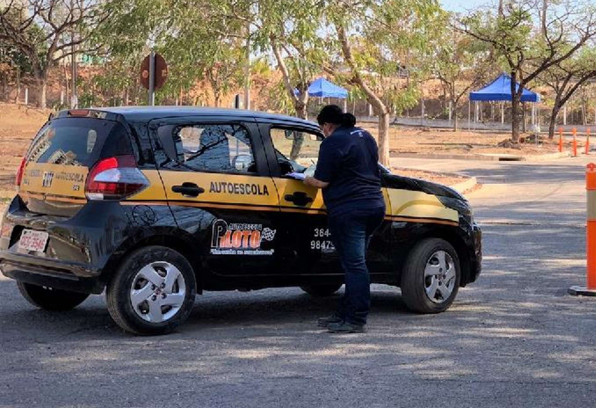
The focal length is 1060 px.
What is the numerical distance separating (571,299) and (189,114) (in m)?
3.89

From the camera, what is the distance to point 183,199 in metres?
7.45

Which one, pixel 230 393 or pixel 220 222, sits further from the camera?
pixel 220 222

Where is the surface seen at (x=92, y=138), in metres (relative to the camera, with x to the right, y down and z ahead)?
(-1.46, -0.46, 7.52)

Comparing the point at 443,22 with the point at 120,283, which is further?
the point at 443,22

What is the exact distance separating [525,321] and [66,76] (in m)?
57.6

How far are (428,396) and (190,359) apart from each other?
1.63 m

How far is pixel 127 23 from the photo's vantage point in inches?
880

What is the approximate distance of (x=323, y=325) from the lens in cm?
789

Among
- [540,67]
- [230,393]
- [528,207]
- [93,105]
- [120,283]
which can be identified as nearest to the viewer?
[230,393]

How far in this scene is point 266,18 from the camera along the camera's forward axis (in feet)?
68.9

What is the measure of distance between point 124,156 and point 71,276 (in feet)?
2.95

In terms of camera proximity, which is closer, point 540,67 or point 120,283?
point 120,283

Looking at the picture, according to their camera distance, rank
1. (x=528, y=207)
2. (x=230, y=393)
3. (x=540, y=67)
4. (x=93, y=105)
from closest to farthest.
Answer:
(x=230, y=393) → (x=528, y=207) → (x=93, y=105) → (x=540, y=67)

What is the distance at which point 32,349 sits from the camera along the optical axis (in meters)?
6.98

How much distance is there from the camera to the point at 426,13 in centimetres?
2373

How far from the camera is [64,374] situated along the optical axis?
20.5ft

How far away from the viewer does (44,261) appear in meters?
7.46

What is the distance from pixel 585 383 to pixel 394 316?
2.49 meters

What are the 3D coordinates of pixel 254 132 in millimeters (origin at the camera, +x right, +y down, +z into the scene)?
(-333, -541, 8055)

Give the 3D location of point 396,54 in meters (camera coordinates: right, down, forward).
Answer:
(2.41, -3.65, 25.78)

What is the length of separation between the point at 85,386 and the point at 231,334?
70.4 inches

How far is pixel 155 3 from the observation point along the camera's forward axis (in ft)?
69.3
